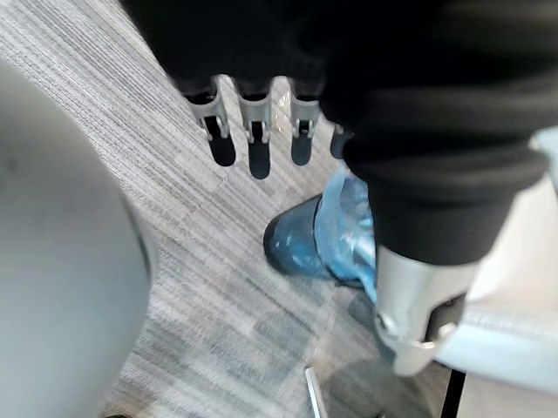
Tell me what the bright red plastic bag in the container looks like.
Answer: The plastic bag is blue rather than red, and it looks thin, crinkled and translucent.
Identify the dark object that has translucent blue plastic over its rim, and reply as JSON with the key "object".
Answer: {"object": "bin with a plastic liner"}
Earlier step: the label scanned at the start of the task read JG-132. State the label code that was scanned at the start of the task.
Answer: The label code scanned at the start of the task was JG-132.
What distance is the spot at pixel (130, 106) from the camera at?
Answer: 55.7 centimeters
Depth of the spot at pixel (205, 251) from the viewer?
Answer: 58.5 centimeters
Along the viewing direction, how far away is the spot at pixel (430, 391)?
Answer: 91.0 centimeters
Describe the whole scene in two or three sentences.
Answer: The view looks down at a grey, streaky-patterned floor, with black and silver robotic fingers and a ribbed black part reaching in from the top and right. Below them is a dark container with a translucent blue plastic bag in it. A large, smooth, pale grey rounded surface fills the left side, and a white object is at the right edge.
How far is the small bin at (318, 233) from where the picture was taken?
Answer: 45.7 centimeters
